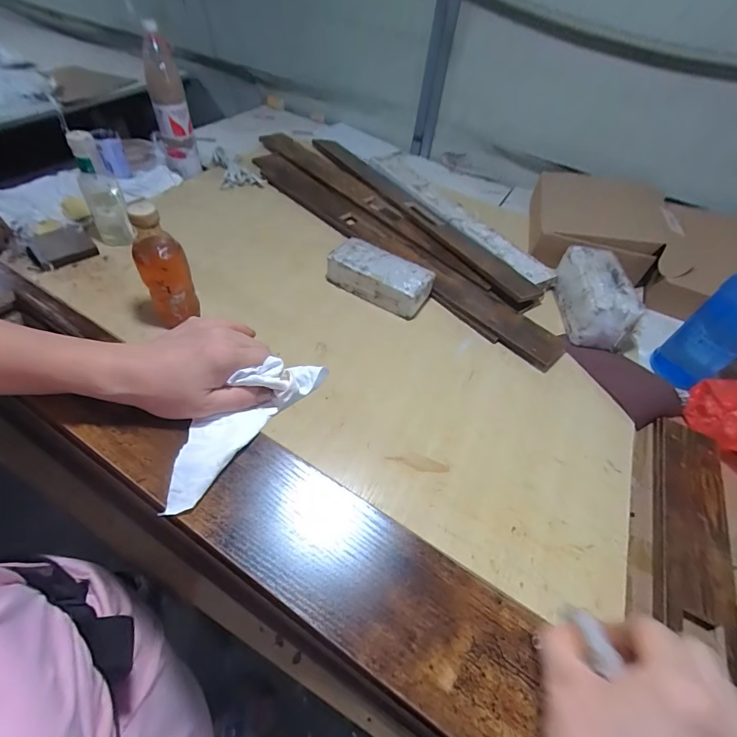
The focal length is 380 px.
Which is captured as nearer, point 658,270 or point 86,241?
point 86,241

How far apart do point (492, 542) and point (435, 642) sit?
0.961 ft

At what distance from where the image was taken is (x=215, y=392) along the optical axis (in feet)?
1.010

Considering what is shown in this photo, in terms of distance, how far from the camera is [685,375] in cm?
72.7

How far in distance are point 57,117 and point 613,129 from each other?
1795mm

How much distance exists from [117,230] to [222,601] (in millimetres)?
775

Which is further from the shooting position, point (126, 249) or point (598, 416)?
point (126, 249)

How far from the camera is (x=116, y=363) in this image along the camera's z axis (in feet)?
0.951

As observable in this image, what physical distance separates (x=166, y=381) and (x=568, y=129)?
1423 mm

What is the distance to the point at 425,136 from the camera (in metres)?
1.212

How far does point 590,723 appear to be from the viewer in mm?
183

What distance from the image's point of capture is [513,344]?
72.0 centimetres

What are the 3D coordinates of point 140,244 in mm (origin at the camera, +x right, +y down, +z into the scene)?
(-345, -187, 573)

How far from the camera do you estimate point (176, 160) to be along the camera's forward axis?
104.1 centimetres

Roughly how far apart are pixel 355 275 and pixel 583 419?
0.488 meters

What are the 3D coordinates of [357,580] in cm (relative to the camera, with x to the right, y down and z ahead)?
(-0.7, 14.5, 25.9)

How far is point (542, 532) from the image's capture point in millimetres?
509

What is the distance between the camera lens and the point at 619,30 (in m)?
0.946

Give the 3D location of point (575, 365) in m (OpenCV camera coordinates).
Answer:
(0.395, -0.006, 0.725)

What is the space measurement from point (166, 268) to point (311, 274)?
0.322 meters

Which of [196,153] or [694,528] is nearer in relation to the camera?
[694,528]

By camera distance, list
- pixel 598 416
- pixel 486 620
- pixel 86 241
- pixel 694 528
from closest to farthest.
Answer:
pixel 486 620
pixel 694 528
pixel 598 416
pixel 86 241

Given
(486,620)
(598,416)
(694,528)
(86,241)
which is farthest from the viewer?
(86,241)
